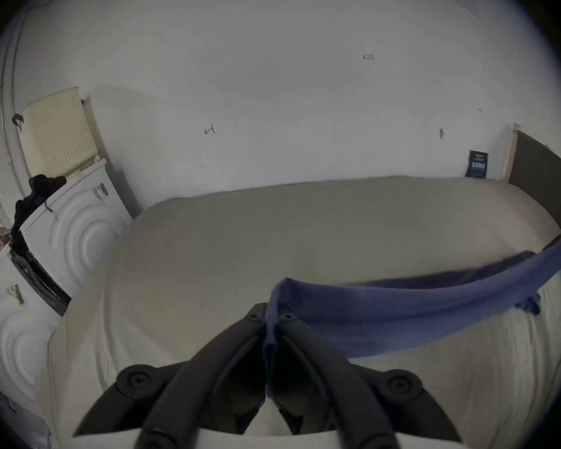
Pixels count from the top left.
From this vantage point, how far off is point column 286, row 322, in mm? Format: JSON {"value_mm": 85}
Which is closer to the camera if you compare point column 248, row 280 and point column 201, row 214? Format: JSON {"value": "point column 248, row 280"}
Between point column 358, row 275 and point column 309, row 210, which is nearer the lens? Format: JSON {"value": "point column 358, row 275"}
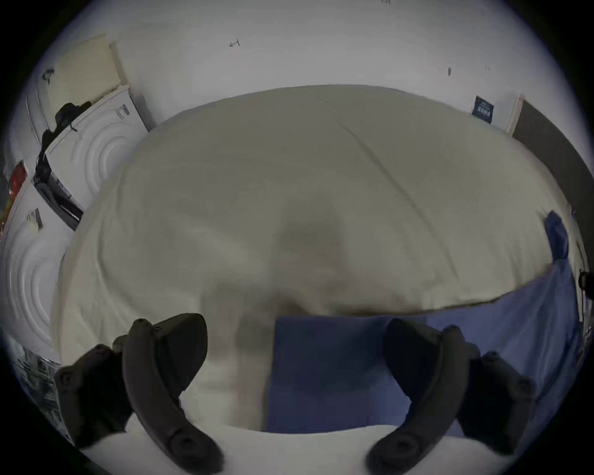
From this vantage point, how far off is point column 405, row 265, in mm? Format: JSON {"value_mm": 109}
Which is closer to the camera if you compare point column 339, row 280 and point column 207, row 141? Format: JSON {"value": "point column 339, row 280"}
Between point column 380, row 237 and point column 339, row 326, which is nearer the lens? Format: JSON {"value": "point column 339, row 326"}
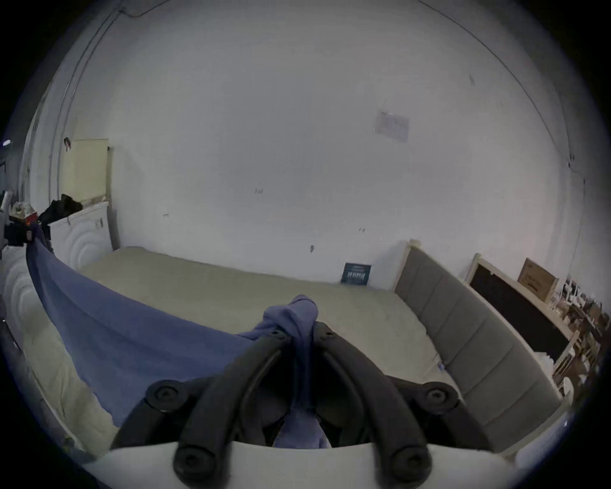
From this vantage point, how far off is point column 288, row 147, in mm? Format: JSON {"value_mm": 866}
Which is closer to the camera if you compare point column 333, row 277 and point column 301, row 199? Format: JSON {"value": "point column 301, row 199"}
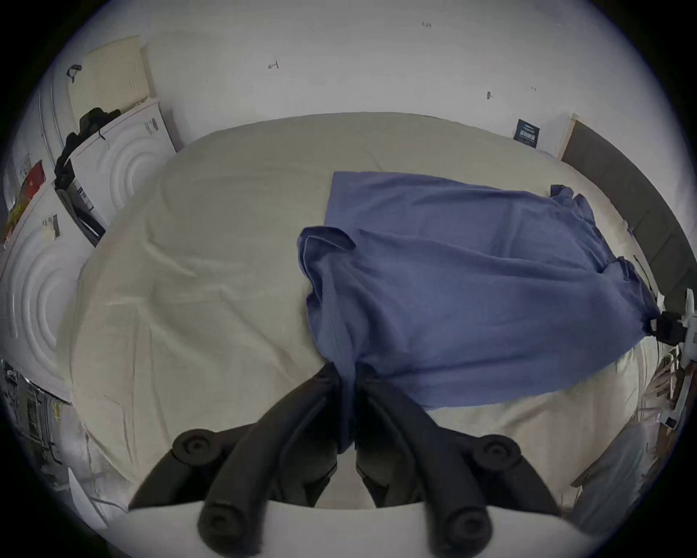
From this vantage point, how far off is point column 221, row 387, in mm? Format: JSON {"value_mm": 141}
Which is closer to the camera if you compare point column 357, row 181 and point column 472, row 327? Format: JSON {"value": "point column 472, row 327"}
